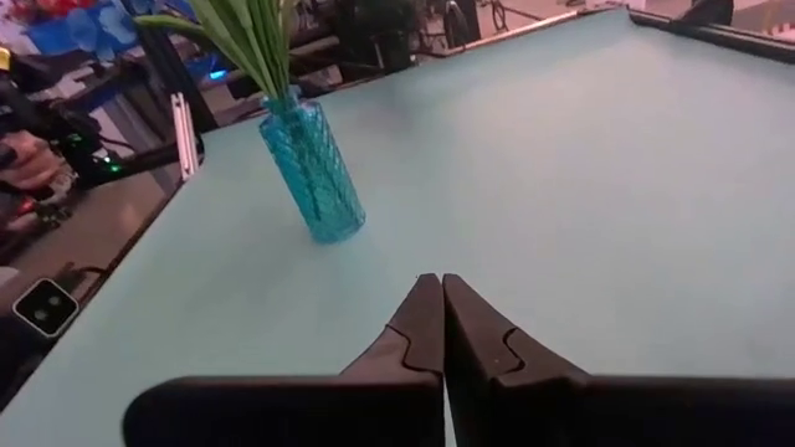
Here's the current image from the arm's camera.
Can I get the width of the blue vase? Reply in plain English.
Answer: Probably around 49 mm.
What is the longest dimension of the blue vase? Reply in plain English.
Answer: Probably 125 mm.
